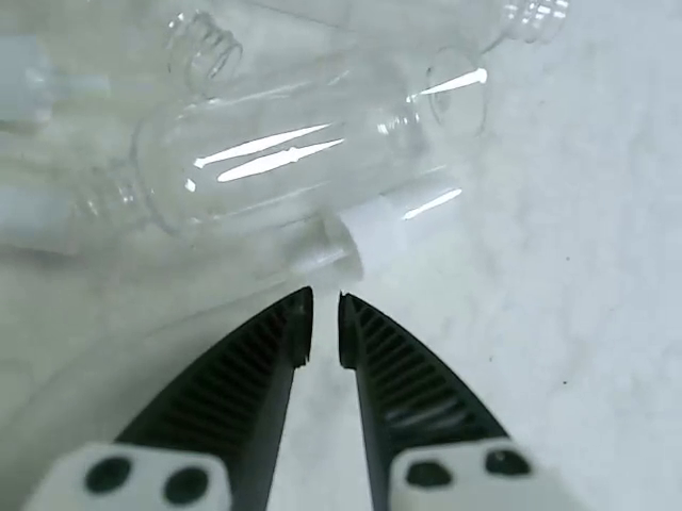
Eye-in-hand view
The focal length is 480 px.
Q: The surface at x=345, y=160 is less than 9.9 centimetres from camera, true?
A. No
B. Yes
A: A. No
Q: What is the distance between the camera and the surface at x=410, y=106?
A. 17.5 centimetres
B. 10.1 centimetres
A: A. 17.5 centimetres
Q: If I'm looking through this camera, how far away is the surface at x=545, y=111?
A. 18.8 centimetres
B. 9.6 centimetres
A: A. 18.8 centimetres
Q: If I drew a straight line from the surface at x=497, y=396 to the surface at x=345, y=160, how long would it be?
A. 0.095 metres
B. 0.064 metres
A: A. 0.095 metres
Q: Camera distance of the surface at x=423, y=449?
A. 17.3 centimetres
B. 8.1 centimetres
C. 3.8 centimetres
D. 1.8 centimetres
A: B. 8.1 centimetres
